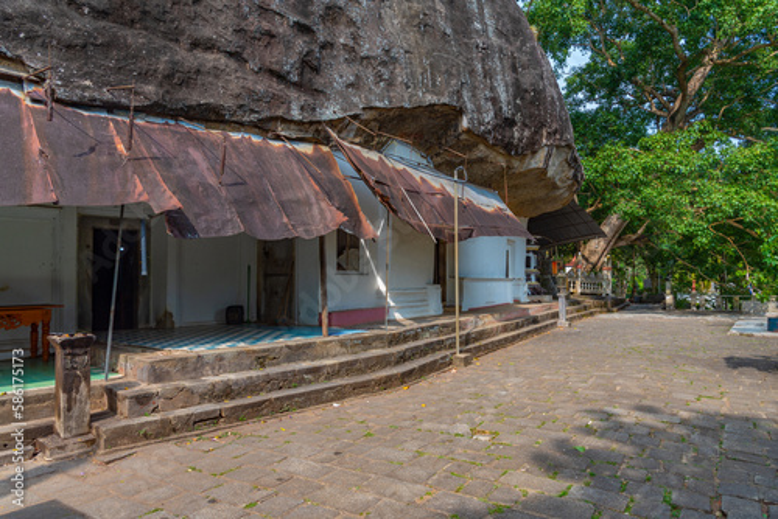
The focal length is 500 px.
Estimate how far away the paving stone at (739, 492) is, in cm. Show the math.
Edge pixels: (718, 488), (759, 493)
Physical size: about 29.6 cm
Apparent size = sqrt((759 - 718)^2 + (493 - 488)^2) = 41 px
Depth = focal length * physical size / apparent size = 500 * 29.6 / 41 = 361.0 cm
